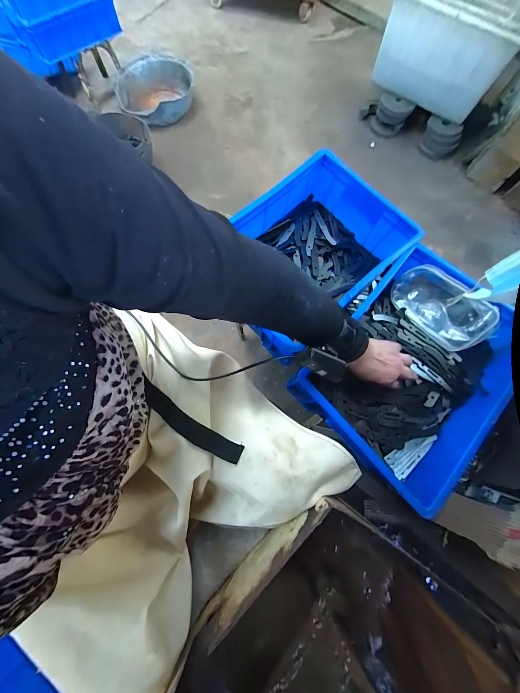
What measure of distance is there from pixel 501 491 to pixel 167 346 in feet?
1.798

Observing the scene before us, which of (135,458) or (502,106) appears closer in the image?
(135,458)

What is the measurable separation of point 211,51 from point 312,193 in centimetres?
210.2

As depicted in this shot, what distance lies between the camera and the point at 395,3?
1225 mm

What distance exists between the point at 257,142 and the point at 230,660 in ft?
6.873

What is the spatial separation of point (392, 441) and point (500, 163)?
182.2cm

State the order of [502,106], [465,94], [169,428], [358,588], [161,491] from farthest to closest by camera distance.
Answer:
[502,106]
[465,94]
[358,588]
[161,491]
[169,428]

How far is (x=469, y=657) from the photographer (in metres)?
0.271

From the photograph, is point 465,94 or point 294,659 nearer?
point 294,659

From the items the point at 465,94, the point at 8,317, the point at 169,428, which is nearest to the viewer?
the point at 8,317

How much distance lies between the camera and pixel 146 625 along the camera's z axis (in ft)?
0.900

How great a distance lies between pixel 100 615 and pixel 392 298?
701 mm

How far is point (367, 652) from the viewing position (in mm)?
405

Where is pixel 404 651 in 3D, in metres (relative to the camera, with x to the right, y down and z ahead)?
(0.214, 0.453, 0.362)

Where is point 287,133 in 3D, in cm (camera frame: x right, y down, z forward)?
(17.4, -135.3, 155.3)

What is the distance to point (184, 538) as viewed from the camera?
0.362 meters

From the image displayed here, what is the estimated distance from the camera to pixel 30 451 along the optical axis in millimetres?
151

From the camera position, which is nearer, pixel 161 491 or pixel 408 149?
pixel 161 491

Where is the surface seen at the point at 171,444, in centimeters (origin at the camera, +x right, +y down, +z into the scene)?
(-11.6, 12.8, 31.8)

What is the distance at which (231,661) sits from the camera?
37.7 centimetres

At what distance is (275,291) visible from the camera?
237 mm

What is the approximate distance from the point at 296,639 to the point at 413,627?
0.176 meters

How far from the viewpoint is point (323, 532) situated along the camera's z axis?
452mm
